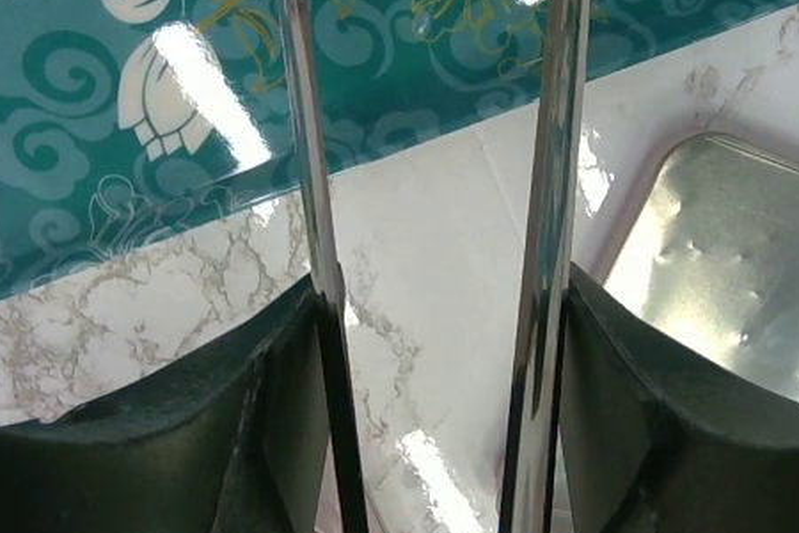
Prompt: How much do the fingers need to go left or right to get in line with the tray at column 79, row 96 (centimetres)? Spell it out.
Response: left by eleven centimetres

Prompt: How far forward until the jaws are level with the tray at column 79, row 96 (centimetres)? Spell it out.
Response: eight centimetres

